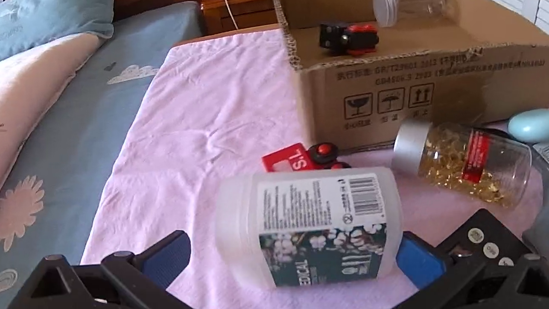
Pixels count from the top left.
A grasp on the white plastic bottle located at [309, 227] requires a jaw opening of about 78 mm.
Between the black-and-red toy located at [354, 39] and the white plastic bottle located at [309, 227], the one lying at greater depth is the black-and-red toy.
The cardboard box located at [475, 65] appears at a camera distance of 195 mm.
